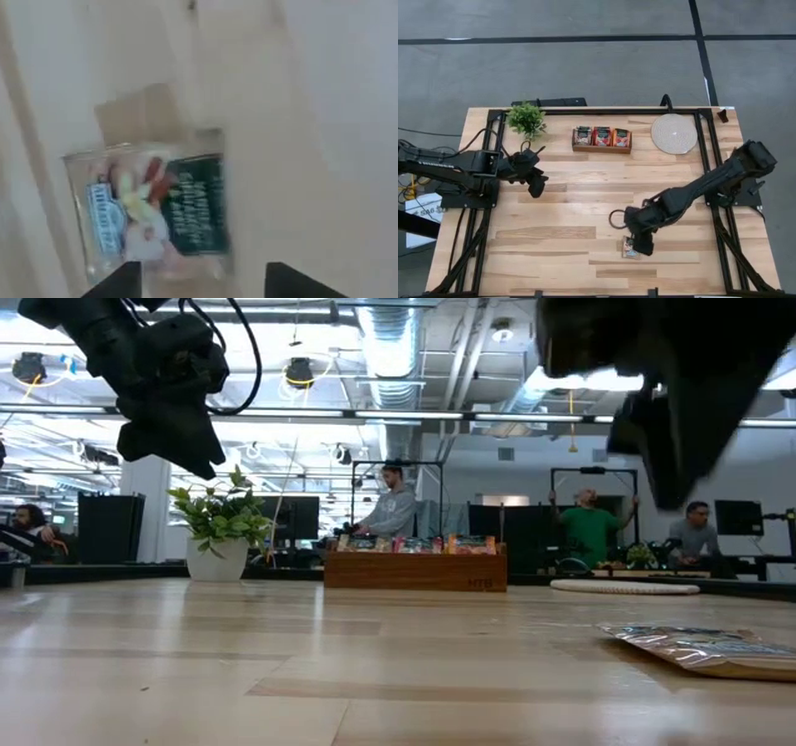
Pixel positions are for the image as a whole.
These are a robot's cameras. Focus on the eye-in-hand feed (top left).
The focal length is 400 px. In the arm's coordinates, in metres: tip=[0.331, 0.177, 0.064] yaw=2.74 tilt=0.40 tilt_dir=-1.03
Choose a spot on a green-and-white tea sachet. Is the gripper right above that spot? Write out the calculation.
Green-and-white tea sachet: pixel (154, 208)
Going straight down, the gripper lands at: (241, 232)
Error right in the picture ≈ -0.038 m
Error up in the picture ≈ 0.010 m
Picture right, in the arm's axes = (cos(yaw), sin(yaw)) = (cos(2.74), sin(2.74)) = (-0.920, 0.391)
Picture up, in the arm's axes = (-sin(yaw), cos(yaw)) = (-0.391, -0.920)
Move = error right · picture right + error up · picture up = -0.038 · (-0.920, 0.391) + 0.010 · (-0.391, -0.920) = (0.031, -0.024) m
Goal = tip + move = (0.331, 0.177) + (0.031, -0.024) = (0.362, 0.153) m
Distance to move = √(0.031² + (-0.024)²) = 0.039 m
Lined up (within 0.02 m)? 0.039 ≥ 0.02, so no
